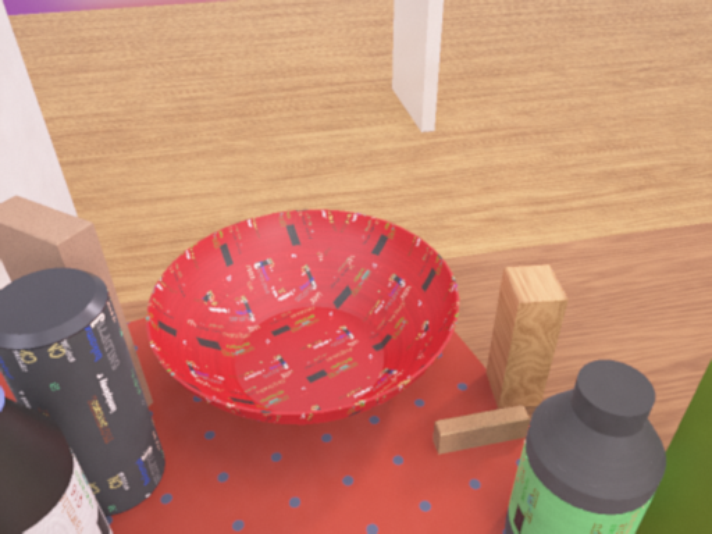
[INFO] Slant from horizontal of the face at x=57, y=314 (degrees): 0
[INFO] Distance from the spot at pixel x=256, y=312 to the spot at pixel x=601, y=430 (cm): 26.3
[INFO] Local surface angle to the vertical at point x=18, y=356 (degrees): 0
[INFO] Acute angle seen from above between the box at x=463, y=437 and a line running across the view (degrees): 12
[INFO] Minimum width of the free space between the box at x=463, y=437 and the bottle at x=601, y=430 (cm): 3.2
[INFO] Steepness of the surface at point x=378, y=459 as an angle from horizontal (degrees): 0
